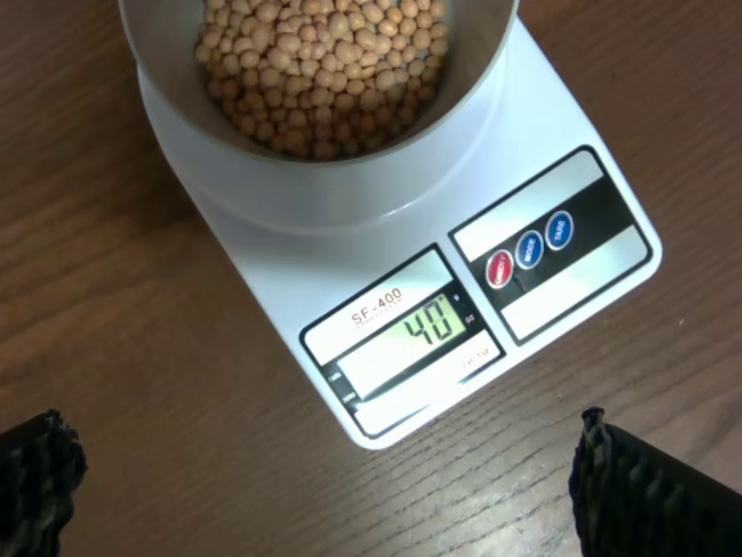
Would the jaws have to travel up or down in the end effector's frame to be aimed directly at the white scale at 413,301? Down.
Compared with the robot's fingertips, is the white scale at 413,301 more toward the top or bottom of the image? Top.
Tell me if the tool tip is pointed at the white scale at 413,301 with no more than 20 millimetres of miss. No.
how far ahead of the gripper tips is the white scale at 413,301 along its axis 11.3 centimetres.
